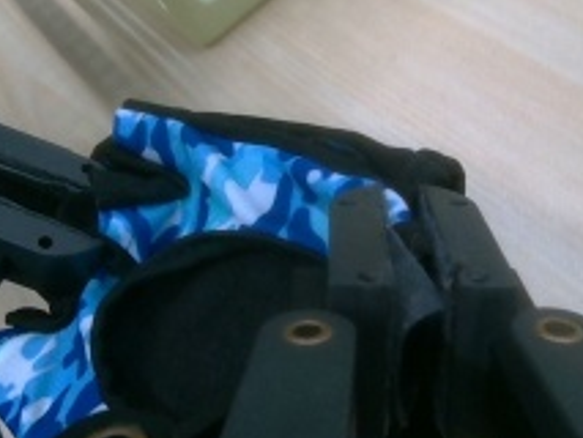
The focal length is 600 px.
Q1. What's the depth of the spot at (1, 31) in this frame?
Options: 30 centimetres | 17 centimetres | 10 centimetres
A1. 30 centimetres

Q2. Can you estimate how far the spot at (379, 214) is from the spot at (130, 365)?
Options: 8 centimetres | 3 centimetres | 5 centimetres
A2. 5 centimetres

Q3. Can you tell me whether the spot at (417, 17) or the spot at (310, 283) is closer to the camera?
Options: the spot at (310, 283) | the spot at (417, 17)
A3. the spot at (310, 283)

Q4. Where along the depth axis is the spot at (130, 365), counting from the camera?
Options: 20 centimetres | 10 centimetres
A4. 10 centimetres

Q5. What depth would a depth sensor at the camera report for the spot at (444, 34)?
Options: 19 centimetres | 13 centimetres
A5. 19 centimetres

Q6. closer one? the spot at (379, 214) / the spot at (409, 53)
Options: the spot at (409, 53) | the spot at (379, 214)
A6. the spot at (379, 214)

